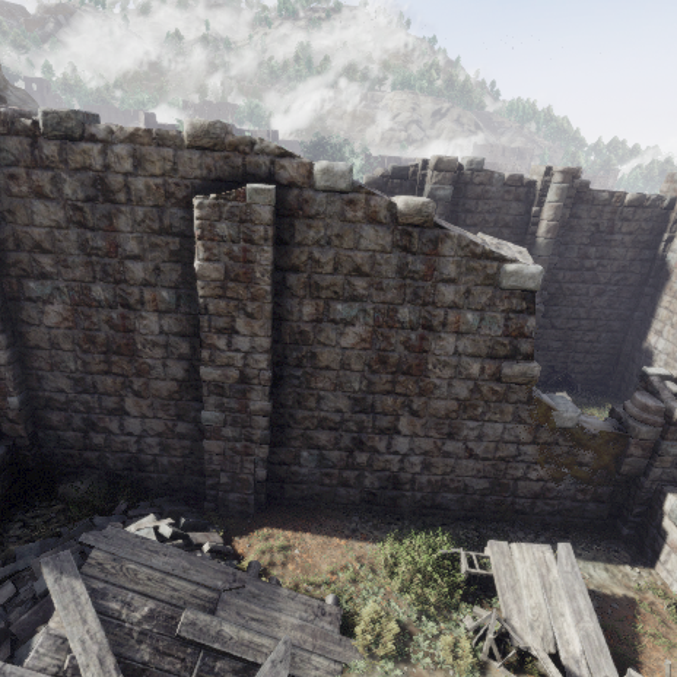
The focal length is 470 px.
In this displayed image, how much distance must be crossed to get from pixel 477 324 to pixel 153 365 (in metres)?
6.38

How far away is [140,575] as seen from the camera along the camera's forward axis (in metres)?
6.65

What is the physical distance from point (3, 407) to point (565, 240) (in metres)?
18.0

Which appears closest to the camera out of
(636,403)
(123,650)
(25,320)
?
(123,650)

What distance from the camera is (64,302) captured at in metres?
8.84

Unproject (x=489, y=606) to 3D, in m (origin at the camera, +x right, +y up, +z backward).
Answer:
(2.73, -4.84, -8.16)

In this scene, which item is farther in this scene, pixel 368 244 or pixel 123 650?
pixel 368 244

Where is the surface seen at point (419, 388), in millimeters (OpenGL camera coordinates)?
(1638, -1033, -9408)

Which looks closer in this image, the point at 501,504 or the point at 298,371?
the point at 298,371

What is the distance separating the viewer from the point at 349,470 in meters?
10.1

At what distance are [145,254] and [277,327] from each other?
2690mm

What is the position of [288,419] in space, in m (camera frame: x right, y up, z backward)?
(-1.05, -1.71, -9.68)

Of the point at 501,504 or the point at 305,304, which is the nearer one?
the point at 305,304

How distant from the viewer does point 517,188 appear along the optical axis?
1700 centimetres

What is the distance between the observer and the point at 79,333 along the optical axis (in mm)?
9060

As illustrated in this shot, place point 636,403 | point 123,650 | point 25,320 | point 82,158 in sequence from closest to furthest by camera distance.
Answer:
point 123,650
point 82,158
point 25,320
point 636,403

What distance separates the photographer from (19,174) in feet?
26.3

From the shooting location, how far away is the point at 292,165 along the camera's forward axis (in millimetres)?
7946

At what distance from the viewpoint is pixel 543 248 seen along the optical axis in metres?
17.1

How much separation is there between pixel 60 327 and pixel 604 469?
11.6m

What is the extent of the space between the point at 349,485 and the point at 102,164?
25.6ft

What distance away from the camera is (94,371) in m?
9.36

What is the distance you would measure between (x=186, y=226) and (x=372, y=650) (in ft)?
25.3
